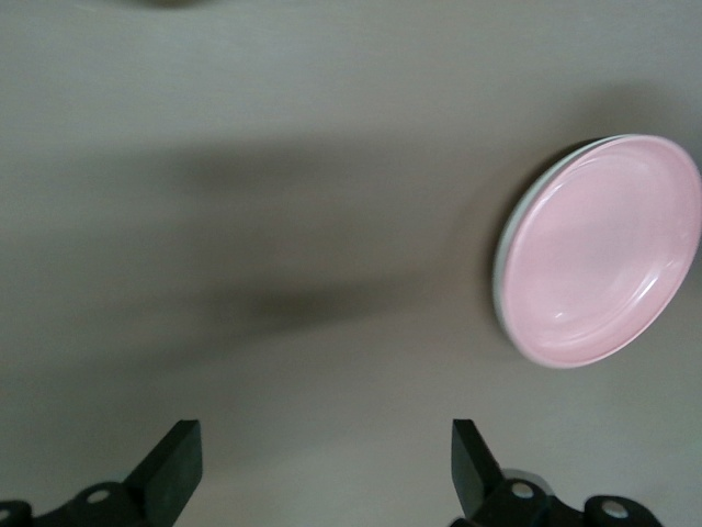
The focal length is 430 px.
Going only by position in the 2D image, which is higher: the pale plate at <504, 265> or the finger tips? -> the pale plate at <504, 265>
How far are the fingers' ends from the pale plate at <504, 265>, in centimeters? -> 21.4 cm
